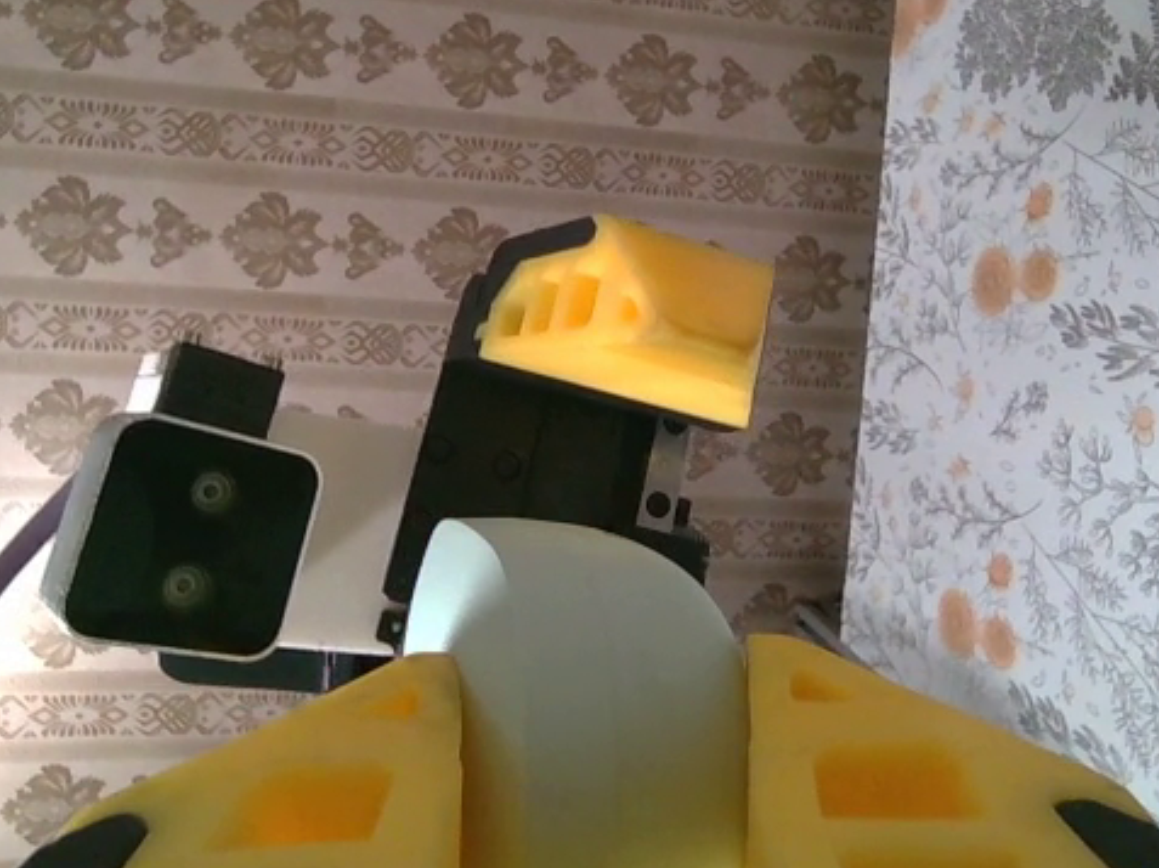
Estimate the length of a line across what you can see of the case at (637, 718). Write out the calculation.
Actual size ≈ 2.4 cm
Edges: (465, 718), (744, 718)
Size in pixels = 744 - 465 = 279 px
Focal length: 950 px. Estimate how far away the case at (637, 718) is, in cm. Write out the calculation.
Distance from the camera = focal length * actual size / size in pixels = 950 * 2.4 / 279 = 8.2 cm
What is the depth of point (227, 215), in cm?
67.7
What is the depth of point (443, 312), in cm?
71.2
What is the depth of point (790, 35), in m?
0.740
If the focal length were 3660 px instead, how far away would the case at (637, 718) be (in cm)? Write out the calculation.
Distance from the camera = focal length * actual size / size in pixels = 3660 * 2.4 / 279 = 31.5 cm
